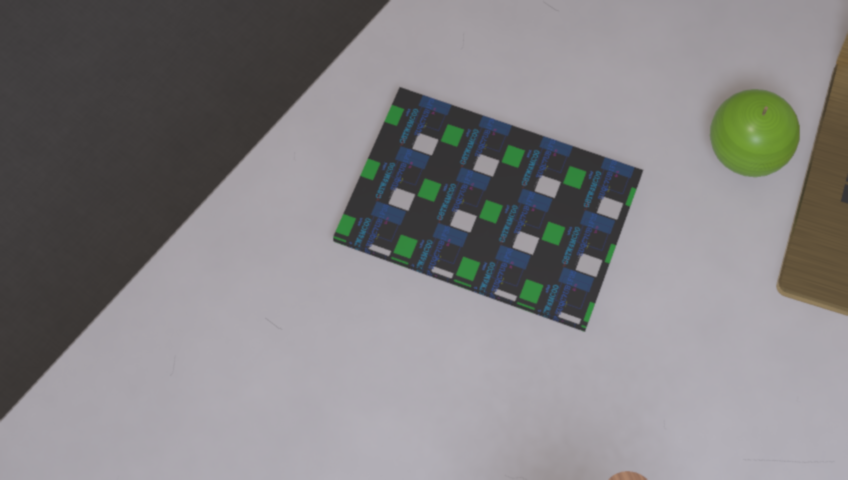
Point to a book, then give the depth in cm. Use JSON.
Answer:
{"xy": [490, 208], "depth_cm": 119.0}

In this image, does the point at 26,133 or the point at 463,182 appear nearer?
the point at 463,182

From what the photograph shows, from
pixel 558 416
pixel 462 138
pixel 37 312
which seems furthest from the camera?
pixel 37 312

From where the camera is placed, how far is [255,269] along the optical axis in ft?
3.871

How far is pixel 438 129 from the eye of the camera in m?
1.218

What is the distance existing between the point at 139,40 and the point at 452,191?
0.914 meters

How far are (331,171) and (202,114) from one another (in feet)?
2.508

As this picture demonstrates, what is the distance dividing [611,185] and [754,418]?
0.713ft

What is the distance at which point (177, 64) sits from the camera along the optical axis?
196.9cm

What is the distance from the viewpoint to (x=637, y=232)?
119.4 cm

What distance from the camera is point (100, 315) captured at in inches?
45.84

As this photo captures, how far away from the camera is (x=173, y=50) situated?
1977 mm

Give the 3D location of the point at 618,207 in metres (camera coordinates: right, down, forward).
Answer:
(0.157, -0.026, 1.191)

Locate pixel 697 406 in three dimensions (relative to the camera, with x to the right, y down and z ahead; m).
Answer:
(0.210, 0.128, 1.137)

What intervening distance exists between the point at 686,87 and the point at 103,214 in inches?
35.47

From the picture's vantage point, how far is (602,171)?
1.204 meters

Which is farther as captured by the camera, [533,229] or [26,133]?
[26,133]

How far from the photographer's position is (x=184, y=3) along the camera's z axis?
2.006m
